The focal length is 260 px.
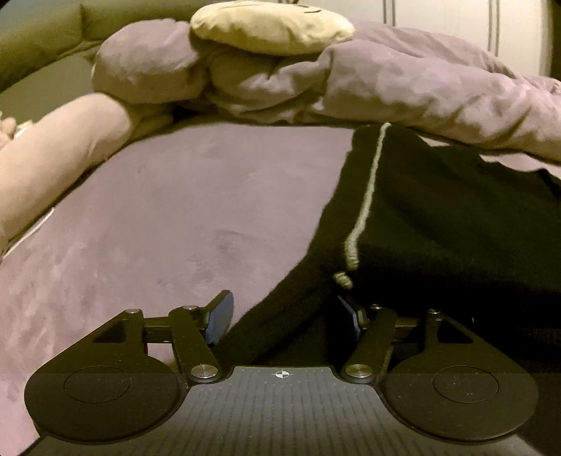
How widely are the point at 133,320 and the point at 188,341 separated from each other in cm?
2.8

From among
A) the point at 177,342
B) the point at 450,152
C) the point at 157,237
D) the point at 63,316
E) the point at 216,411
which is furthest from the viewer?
the point at 450,152

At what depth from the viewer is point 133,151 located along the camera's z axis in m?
0.404

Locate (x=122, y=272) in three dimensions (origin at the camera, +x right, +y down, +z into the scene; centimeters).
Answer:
(-13.6, 3.3, 19.6)

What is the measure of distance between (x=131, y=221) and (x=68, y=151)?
0.212 meters

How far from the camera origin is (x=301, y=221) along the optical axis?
8.97 inches

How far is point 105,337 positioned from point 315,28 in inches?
19.04

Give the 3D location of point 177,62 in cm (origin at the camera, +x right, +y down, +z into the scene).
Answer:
(-17.7, -29.3, 35.7)

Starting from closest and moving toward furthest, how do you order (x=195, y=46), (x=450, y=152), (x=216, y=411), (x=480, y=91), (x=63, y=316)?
(x=216, y=411) → (x=63, y=316) → (x=450, y=152) → (x=480, y=91) → (x=195, y=46)

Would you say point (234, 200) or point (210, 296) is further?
point (234, 200)

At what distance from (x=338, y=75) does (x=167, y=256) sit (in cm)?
35.5

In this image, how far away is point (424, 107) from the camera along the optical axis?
1.080 ft

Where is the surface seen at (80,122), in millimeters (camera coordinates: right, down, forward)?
(-331, -184, 312)

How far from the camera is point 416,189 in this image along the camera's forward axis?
0.188 m

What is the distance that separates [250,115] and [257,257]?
31.8cm

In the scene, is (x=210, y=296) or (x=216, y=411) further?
(x=210, y=296)

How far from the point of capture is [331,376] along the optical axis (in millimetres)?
60

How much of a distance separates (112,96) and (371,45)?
493 mm

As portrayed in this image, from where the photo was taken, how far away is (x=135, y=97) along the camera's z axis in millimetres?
387

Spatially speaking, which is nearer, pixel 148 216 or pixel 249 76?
pixel 148 216

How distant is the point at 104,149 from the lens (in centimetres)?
37.6

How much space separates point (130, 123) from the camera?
0.414 meters

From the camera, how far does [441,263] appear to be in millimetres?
117
